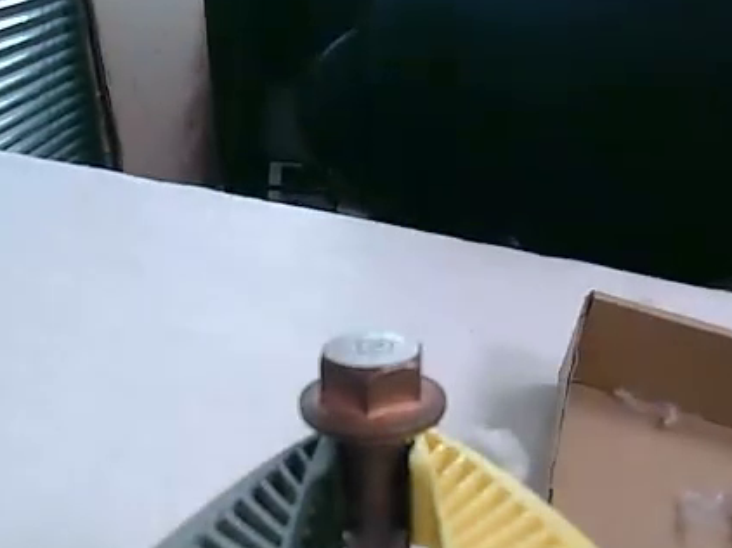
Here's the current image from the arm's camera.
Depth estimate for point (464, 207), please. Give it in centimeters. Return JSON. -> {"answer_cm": 66.1}
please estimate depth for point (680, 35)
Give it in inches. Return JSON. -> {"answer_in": 20.5}
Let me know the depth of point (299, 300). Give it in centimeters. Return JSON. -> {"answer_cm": 38.6}
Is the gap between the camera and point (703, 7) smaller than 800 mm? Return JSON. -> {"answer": true}
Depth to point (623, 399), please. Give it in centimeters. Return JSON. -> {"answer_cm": 33.0}
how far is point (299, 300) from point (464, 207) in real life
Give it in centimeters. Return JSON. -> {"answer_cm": 30.6}
